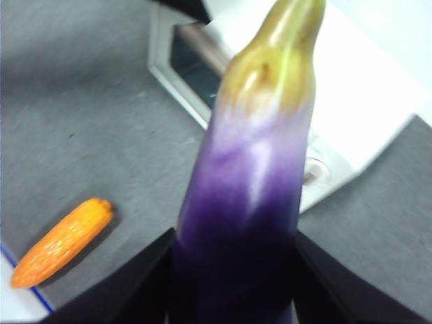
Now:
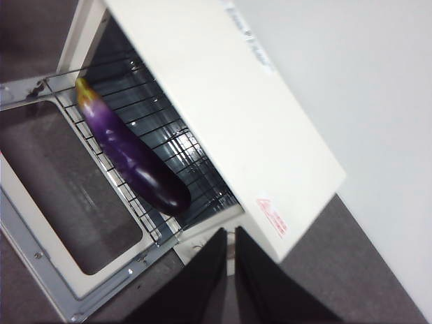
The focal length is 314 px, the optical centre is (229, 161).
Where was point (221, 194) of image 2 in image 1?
hidden
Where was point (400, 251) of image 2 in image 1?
out of view
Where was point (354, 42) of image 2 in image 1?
out of view
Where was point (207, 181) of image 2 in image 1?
hidden
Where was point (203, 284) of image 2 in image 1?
on the gripper
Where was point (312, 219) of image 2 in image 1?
[387, 136]
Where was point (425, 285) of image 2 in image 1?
out of view
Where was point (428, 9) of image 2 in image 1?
out of view
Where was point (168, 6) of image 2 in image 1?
out of view
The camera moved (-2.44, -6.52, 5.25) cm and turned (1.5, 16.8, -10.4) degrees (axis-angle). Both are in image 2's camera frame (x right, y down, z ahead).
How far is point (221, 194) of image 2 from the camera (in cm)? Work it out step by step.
In image 1: hidden, so can't triangulate
Estimated depth ≈ 54.7 cm
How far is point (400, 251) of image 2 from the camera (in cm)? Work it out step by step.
In image 1: out of view, so can't triangulate
Estimated depth ≈ 75.8 cm
